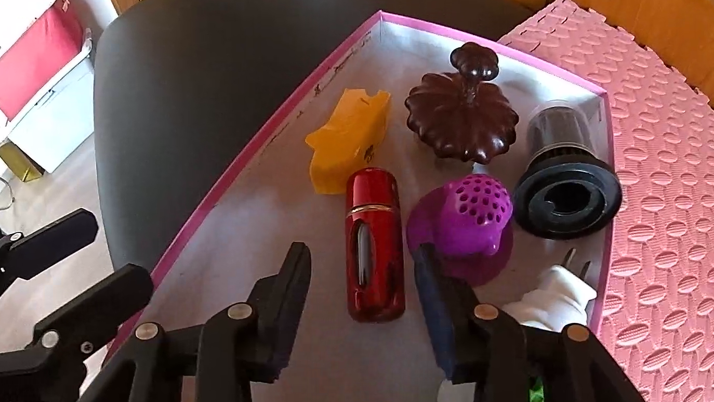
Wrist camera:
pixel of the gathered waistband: No gathered waistband in this image.
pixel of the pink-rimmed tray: (224, 187)
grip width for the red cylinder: 23 mm.
